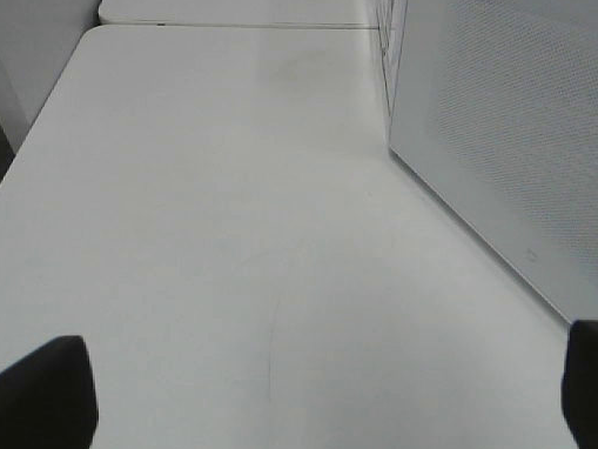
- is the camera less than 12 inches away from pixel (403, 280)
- no
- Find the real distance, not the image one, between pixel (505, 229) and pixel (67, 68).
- 19.6 inches
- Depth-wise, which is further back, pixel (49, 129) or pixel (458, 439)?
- pixel (49, 129)
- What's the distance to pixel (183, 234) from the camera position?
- 19.2 inches
